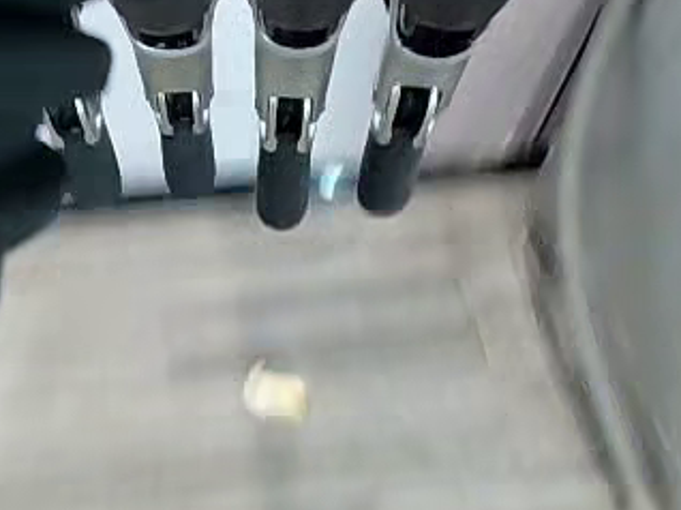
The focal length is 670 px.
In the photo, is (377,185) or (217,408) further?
(217,408)

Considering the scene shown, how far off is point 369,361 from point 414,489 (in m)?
0.130

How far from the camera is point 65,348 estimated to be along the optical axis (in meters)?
0.648

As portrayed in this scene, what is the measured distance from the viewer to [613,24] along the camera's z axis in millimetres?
666

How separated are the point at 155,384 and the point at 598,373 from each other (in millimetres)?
416

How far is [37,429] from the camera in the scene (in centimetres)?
59.9

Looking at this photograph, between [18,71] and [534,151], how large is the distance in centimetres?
83.1

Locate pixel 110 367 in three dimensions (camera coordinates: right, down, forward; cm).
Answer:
(-22.7, 10.9, 64.0)

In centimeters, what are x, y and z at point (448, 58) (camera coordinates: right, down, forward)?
(2.0, -3.7, 14.4)

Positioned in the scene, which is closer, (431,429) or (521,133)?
(431,429)

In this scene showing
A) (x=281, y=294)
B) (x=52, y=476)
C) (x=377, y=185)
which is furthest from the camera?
(x=281, y=294)

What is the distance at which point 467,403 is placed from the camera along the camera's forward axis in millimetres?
648

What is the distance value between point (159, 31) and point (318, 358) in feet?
1.801

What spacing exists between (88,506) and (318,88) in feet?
1.722

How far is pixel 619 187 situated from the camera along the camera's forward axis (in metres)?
0.686

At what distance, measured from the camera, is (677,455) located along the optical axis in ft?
1.983

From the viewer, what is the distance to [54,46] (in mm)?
58

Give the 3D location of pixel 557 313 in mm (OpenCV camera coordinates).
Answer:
(207, 60, 708)

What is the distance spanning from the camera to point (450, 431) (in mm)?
633

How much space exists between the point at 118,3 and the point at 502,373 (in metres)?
0.599

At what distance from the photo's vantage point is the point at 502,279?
2.389 feet

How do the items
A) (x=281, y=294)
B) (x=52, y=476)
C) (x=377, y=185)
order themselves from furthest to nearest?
(x=281, y=294) → (x=52, y=476) → (x=377, y=185)

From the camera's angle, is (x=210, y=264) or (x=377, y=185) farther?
(x=210, y=264)
